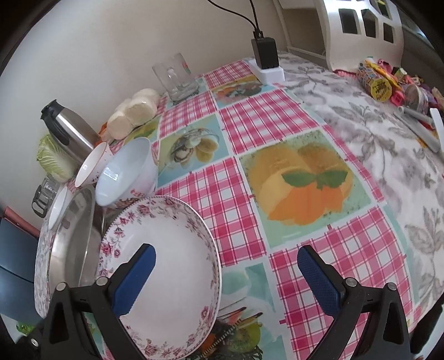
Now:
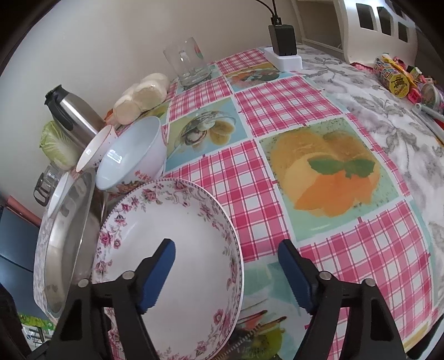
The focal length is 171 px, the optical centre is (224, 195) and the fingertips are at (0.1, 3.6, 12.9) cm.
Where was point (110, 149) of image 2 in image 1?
[107, 167]
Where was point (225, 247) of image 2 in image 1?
[208, 254]
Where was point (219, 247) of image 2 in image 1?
[203, 253]
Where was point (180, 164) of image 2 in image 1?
[170, 180]
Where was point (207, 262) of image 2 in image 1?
[194, 266]
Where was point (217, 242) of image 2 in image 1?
[202, 249]
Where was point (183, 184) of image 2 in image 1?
[172, 201]
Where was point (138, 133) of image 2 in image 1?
[131, 153]
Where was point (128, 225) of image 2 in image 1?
[126, 236]
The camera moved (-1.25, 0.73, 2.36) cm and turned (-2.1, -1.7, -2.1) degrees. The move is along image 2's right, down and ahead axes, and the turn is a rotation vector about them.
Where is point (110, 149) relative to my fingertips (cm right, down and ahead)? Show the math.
Same point in image 1: (107, 167)
Lens distortion: too large to triangulate
Depth ≈ 20.5 cm
Right of the camera ≈ -16.9 cm
Down from the camera ≈ -6.8 cm
Offset = (right, down, depth) - fingertips = (-16.9, -6.8, 20.5) - (0.1, 3.6, 12.9) = (-17.0, -10.4, 7.6) cm
Between the fingers? no
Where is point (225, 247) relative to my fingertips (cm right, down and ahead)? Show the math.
Same point in image 1: (208, 254)
Lens distortion: small
With the camera's turn undone = (208, 254) rotated by (2.1, 1.7, 2.1) degrees = (211, 246)
Disparity in x = 211 - 225 = -14 px
Pixels from centre = 211 - 224 = -13 px
Depth = (focal length × move right - pixels from centre × move ahead) / disparity = (171 × (-1.25) - (-13) × 2.36) / (-14) = (-213.75 - (-30.68)) / (-14) = -183.07 / (-14) = 13.1 cm
Right of the camera ≈ 0.0 cm
Down from the camera ≈ 4.2 cm
Offset = (right, down, depth) - fingertips = (0.0, 4.2, 13.1) - (0.1, 3.6, 12.9) = (-0.1, 0.6, 0.2) cm
Between the fingers? yes
